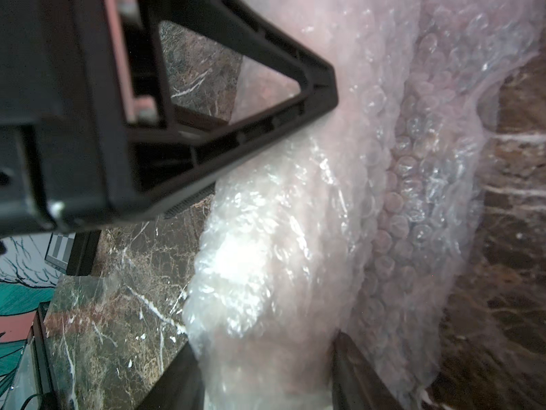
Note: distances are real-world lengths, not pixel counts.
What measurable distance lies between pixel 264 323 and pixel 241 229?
2.9cm

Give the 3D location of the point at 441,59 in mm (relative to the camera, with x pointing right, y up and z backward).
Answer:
(79, 64, -112)

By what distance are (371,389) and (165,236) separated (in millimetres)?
215

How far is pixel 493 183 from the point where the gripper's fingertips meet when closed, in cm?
10.8

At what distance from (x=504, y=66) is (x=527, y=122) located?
0.025 metres

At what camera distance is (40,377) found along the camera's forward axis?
0.329 meters

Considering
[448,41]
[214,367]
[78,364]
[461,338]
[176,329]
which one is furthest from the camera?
[78,364]

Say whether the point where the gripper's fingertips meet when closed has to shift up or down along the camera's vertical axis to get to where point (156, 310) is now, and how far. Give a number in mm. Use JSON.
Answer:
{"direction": "down", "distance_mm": 39}

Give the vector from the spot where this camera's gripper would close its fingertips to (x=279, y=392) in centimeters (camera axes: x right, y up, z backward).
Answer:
(0.4, 0.0, 2.6)

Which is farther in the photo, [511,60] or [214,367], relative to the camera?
[511,60]

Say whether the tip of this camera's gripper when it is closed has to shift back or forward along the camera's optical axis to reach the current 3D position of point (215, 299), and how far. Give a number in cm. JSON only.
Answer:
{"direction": "back", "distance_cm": 2.1}

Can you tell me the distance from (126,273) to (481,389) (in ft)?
0.991

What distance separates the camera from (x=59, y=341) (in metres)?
0.336

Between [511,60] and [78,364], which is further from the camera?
[78,364]

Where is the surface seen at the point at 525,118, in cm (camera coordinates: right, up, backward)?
(9.8, 3.2, -9.3)

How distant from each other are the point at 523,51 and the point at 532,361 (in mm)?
109

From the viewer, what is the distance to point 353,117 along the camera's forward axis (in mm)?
88

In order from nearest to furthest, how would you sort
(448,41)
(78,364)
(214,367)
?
(214,367) < (448,41) < (78,364)

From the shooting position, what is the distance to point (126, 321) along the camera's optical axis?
0.781ft

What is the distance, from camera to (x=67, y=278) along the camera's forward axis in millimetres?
382

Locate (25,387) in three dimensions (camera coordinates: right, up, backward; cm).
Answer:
(-39.5, -27.1, -34.7)

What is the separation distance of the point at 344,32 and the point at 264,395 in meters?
0.120

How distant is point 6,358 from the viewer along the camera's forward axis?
0.421 m

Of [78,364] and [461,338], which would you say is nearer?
[461,338]

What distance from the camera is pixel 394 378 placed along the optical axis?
0.317 ft

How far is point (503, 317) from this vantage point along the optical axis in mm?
85

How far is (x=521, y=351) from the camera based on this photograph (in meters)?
0.080
